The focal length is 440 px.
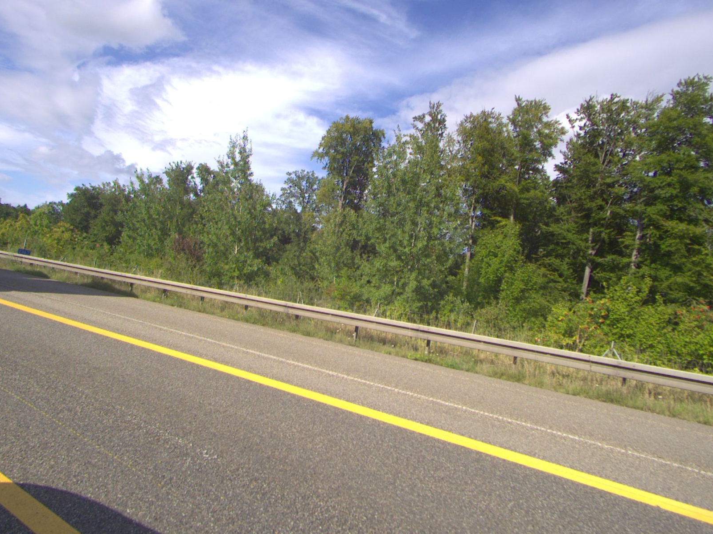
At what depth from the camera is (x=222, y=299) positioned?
13.7 metres

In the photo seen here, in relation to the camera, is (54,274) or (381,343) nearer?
(381,343)

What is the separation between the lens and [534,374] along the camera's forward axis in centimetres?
909

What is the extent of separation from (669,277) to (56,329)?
1810 inches

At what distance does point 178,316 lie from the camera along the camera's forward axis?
38.2 feet

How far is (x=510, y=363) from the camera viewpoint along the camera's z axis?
9.62m

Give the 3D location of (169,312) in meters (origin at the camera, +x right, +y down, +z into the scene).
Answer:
(-5.28, 1.25, 12.15)

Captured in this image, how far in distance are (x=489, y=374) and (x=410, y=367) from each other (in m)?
1.77

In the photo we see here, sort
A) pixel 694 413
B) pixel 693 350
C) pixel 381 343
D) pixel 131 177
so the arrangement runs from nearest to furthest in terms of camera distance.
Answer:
pixel 694 413 < pixel 381 343 < pixel 693 350 < pixel 131 177

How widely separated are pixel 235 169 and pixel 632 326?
23.4m

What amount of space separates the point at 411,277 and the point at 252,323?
36.0ft

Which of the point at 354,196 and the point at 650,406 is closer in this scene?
the point at 650,406

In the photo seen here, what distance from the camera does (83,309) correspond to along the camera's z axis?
10.4m

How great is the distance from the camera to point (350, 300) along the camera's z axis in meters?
22.6

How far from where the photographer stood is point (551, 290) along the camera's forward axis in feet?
139

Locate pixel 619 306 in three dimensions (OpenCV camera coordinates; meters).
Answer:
(9.65, 1.41, 16.65)

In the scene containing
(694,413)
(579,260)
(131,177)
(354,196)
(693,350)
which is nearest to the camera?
(694,413)

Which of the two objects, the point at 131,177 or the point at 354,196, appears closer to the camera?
the point at 131,177

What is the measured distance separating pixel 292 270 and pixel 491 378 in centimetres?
2886

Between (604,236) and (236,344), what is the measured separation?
48.5 meters

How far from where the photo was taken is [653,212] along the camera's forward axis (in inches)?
1529

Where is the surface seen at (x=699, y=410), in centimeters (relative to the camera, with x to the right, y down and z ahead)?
(596, 242, 787)

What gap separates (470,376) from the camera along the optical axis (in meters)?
8.64
